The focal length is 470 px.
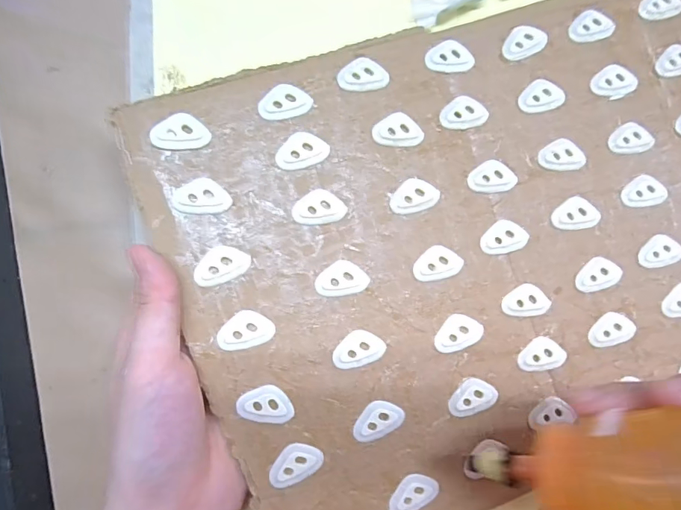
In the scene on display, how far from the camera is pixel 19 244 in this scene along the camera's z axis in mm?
243

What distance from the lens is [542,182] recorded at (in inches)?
9.98

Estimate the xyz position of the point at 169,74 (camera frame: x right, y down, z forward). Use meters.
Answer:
(-0.093, -0.097, 0.260)

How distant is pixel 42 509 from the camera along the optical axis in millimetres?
224

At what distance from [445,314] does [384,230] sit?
0.05 metres

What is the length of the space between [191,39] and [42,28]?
0.08 m

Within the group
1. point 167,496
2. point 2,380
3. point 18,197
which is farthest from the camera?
point 18,197

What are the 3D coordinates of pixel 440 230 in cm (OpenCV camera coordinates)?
(5.1, -1.2, 24.3)

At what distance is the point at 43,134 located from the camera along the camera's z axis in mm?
252

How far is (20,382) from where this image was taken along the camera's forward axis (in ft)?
0.74

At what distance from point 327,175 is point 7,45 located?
18.6cm

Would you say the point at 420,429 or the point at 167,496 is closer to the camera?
the point at 167,496

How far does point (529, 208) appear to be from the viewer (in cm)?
25.3

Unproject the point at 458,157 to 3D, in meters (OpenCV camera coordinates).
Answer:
(0.062, -0.050, 0.250)

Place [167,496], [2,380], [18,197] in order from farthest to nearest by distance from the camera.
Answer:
[18,197] > [2,380] > [167,496]

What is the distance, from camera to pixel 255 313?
0.22 meters

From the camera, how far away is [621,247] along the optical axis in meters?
0.26

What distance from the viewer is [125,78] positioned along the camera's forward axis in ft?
0.84

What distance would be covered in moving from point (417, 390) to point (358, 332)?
0.138 feet

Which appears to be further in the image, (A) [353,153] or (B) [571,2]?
(B) [571,2]

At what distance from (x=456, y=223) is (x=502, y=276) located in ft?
0.12

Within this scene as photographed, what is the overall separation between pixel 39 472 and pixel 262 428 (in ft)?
0.39
